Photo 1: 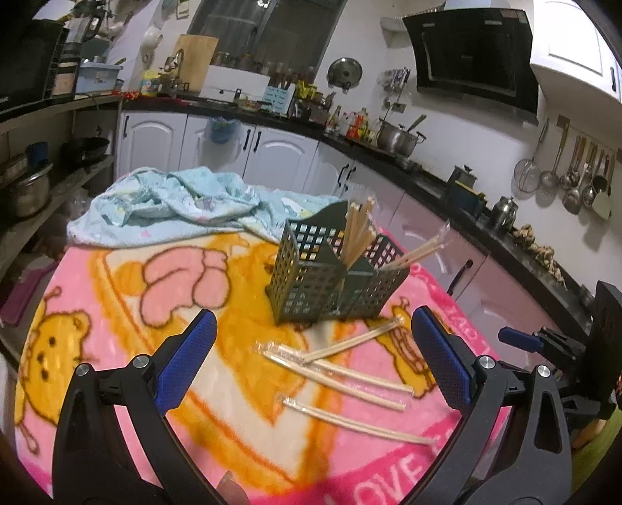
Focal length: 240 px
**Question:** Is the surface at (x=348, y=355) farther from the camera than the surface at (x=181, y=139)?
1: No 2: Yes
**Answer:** 1

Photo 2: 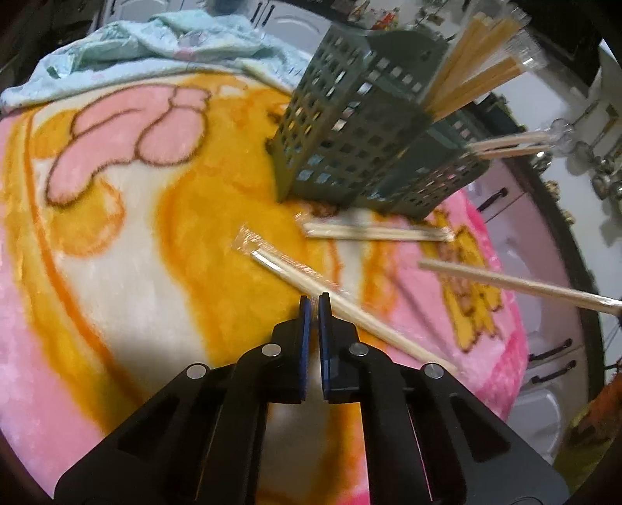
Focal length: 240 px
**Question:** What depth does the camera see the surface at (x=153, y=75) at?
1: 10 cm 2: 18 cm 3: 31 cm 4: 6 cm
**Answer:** 2

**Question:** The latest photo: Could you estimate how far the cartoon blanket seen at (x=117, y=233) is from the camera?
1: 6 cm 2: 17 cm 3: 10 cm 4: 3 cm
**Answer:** 3

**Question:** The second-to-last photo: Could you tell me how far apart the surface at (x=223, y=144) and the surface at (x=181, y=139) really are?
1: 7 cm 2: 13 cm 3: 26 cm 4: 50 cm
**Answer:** 3

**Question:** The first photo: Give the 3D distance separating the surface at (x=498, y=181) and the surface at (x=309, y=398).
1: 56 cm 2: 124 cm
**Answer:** 2

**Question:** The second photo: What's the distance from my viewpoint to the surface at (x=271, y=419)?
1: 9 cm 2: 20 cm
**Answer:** 1

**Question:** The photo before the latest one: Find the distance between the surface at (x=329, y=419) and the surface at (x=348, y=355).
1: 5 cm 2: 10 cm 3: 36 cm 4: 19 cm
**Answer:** 2

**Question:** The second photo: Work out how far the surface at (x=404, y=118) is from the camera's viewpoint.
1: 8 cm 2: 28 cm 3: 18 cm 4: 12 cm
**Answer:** 4

